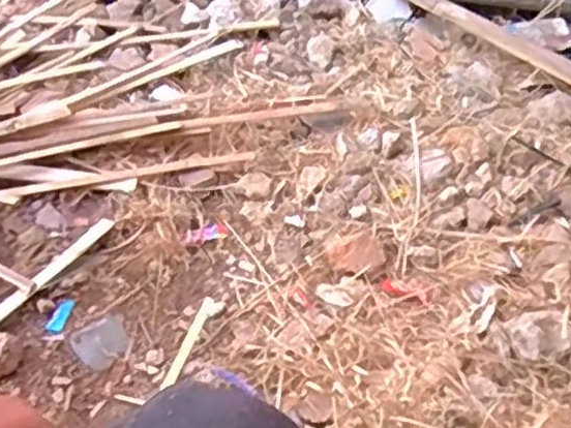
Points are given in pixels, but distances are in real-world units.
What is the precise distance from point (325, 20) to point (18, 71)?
1.739ft

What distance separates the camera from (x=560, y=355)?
912 millimetres

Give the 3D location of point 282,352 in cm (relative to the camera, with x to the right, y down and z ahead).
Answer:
(-0.3, 17.0, 92.3)

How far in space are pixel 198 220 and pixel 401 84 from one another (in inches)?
17.08

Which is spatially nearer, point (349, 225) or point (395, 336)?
point (395, 336)

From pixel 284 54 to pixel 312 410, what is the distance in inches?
25.44

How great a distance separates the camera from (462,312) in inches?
37.67

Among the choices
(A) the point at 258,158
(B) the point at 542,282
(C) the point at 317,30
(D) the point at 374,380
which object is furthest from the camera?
(C) the point at 317,30

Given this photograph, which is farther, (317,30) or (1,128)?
(317,30)

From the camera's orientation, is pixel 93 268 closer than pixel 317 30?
Yes

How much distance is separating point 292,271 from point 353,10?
0.57m

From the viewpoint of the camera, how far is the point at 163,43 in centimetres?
127.8

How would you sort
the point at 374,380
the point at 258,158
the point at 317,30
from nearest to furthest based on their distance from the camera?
the point at 374,380, the point at 258,158, the point at 317,30

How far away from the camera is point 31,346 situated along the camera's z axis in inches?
37.19

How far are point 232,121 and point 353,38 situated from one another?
30.5 centimetres

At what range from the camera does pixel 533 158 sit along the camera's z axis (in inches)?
44.83

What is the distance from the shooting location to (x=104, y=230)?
105.5cm

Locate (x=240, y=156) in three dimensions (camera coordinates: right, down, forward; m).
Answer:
(-0.068, -0.087, 1.143)

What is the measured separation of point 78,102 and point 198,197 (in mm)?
260

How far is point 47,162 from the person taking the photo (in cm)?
108.1

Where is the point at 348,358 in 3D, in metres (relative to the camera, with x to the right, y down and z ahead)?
(0.076, 0.175, 0.906)

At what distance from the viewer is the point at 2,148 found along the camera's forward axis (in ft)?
3.52

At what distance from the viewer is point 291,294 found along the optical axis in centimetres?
98.7
